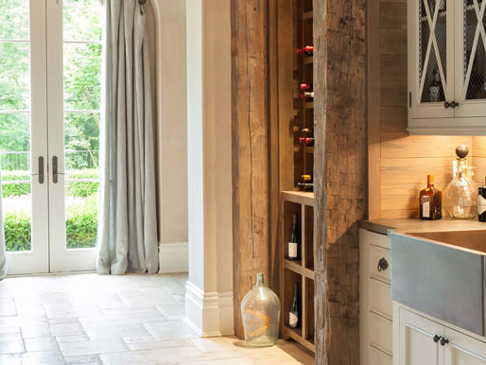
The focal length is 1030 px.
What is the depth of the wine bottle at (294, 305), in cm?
589.8
